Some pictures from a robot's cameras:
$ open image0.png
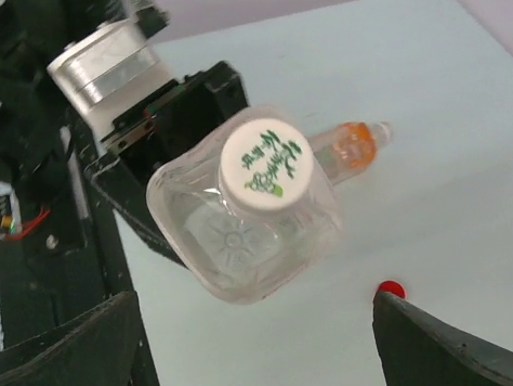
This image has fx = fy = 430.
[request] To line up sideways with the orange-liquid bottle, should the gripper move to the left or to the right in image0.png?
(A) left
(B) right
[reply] B
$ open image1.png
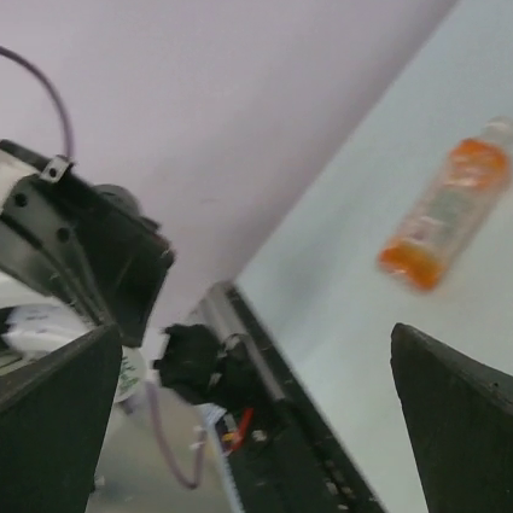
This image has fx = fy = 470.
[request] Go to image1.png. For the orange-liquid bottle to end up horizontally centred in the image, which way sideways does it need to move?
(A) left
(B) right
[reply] A
